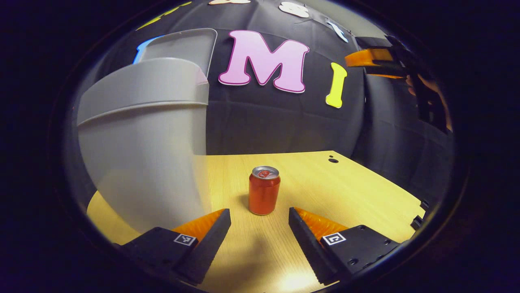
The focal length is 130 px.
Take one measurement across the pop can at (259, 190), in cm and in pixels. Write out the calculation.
Actual size ~ 6.1 cm
Edge pixels: (249, 190), (278, 190)
Size in the image = 278 - 249 = 29 px
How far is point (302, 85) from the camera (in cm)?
48.0
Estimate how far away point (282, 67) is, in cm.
41.3
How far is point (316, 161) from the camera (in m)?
0.598
